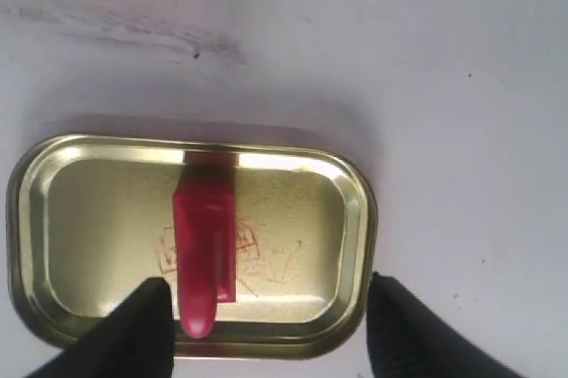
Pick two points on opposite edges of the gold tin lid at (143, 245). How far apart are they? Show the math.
Actual size ≈ 13.7 cm
Endpoints: (8, 237), (371, 260)
Size in pixels = sqrt((371 - 8)^2 + (260 - 237)^2) = 364 px
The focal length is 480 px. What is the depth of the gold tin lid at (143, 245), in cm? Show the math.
Distance = focal length * actual size / size in pixels = 480 * 13.7 / 364 = 18.1 cm
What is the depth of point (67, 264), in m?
0.190
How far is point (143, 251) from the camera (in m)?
0.190
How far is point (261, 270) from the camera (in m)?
0.194
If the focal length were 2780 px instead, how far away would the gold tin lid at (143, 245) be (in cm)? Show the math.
Distance = focal length * actual size / size in pixels = 2780 * 13.7 / 364 = 104.6 cm
